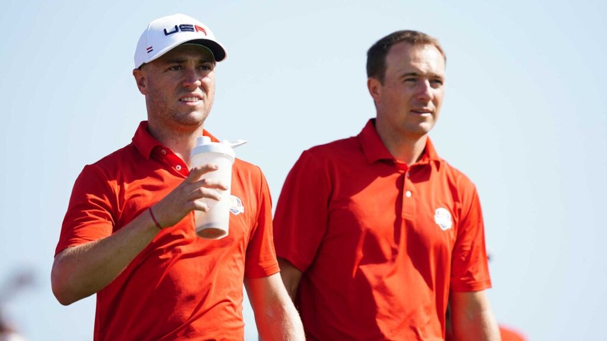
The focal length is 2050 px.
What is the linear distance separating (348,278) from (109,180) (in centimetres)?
265

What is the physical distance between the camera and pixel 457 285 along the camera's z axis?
13992mm

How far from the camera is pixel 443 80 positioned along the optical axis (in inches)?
559

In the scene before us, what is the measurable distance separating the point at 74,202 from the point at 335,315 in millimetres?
2876

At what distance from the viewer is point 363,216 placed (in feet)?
43.6

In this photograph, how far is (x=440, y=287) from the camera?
1348 cm

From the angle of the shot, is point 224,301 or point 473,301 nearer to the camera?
point 224,301

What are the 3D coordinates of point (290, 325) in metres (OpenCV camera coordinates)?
(-0.08, 0.89, 11.77)

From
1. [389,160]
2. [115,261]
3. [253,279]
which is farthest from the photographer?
[389,160]

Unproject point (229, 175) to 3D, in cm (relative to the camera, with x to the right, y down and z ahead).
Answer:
(-36, 2, 1002)

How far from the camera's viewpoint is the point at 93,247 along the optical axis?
10125 mm

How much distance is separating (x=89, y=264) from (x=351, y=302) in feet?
10.6

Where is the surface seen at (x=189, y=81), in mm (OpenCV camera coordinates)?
(-638, -499, 11445)

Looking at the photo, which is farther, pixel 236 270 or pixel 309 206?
pixel 309 206

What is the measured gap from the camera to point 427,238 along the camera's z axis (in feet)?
43.7

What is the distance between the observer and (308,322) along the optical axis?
13.4 meters

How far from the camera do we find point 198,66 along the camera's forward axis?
11680mm

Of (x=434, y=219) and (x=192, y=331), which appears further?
(x=434, y=219)

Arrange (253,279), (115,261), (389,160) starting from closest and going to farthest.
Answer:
(115,261), (253,279), (389,160)

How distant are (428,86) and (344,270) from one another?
157 centimetres

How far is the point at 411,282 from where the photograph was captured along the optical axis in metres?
13.1

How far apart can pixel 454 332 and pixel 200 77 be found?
3.62m

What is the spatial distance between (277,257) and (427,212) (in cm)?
104
